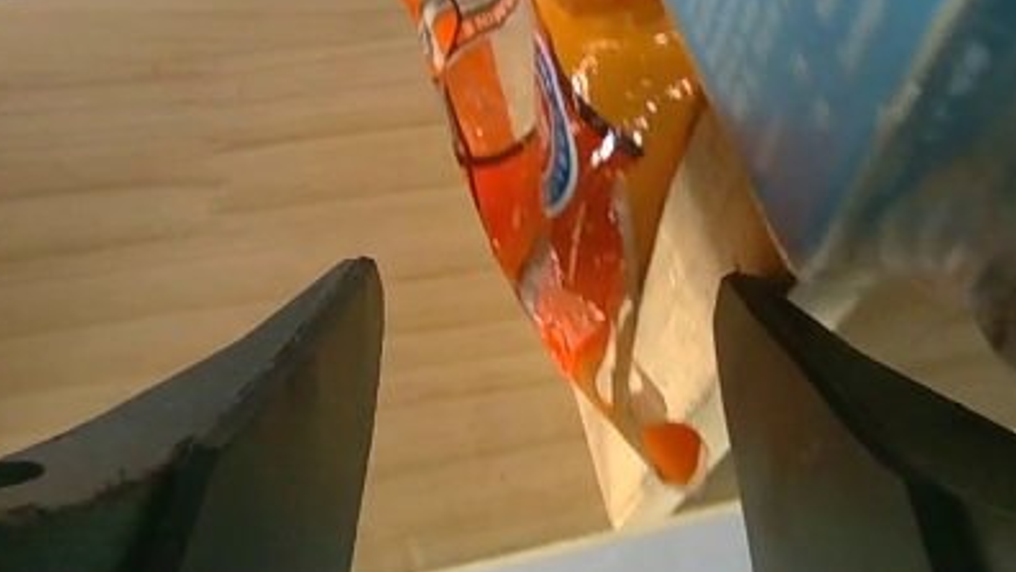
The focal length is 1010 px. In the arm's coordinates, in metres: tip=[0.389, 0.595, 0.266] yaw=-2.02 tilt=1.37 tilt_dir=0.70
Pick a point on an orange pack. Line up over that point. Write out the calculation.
Orange pack: at (550, 39)
Where the gripper would land: (539, 298)
Gap right in the image ≈ 0.006 m
Gap up in the image ≈ 0.042 m
Image right, in the arm's axes = (cos(yaw), sin(yaw)) = (cos(-2.02), sin(-2.02)) = (-0.434, -0.901)
Image up, in the arm's axes = (-sin(yaw), cos(yaw)) = (0.901, -0.434)
Move = gap right × image right + gap up × image up = 0.006 × (-0.434, -0.901) + 0.042 × (0.901, -0.434) = (0.035, -0.024) m
New position = tip + move = (0.389, 0.595) + (0.035, -0.024) = (0.424, 0.571) m
Length of the move = √(0.035² + (-0.024)²) = 0.042 m
Lined up to begin with (within 0.02 m)? 0.042 ≥ 0.02, so no
